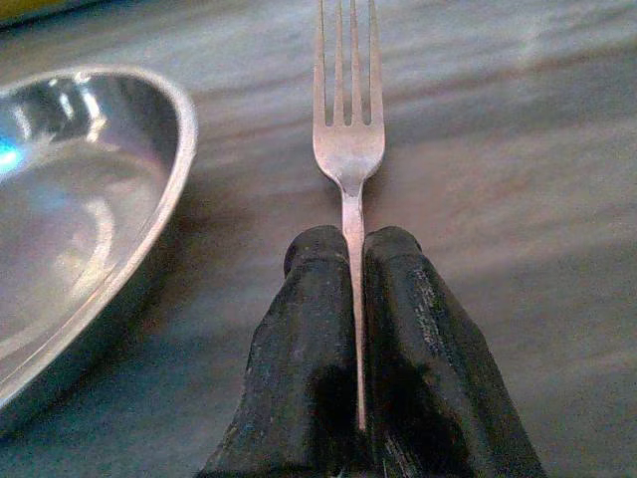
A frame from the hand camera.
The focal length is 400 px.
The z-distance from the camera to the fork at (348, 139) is 133 millimeters.
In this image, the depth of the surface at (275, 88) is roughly 170 millimeters.
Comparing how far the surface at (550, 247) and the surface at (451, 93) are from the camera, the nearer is the surface at (550, 247).
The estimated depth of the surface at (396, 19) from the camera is 191 millimeters.
